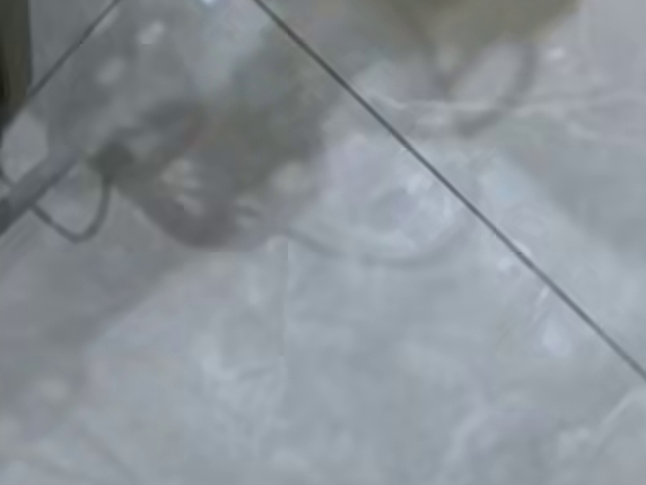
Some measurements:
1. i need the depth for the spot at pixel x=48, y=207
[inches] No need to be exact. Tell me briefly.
The distance from the camera to the spot at pixel x=48, y=207 is 28 in.
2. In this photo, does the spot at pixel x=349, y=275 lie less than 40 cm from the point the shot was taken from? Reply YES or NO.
NO
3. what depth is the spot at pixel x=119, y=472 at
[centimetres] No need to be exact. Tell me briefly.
In this image, the depth of the spot at pixel x=119, y=472 is roughly 79 cm.
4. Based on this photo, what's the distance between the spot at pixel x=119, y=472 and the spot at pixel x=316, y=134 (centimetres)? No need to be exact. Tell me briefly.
The spot at pixel x=119, y=472 and the spot at pixel x=316, y=134 are 31 cm apart.
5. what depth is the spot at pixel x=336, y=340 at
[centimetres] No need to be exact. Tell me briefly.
The estimated depth of the spot at pixel x=336, y=340 from the camera is 72 cm.
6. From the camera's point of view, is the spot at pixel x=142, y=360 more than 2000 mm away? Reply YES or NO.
NO
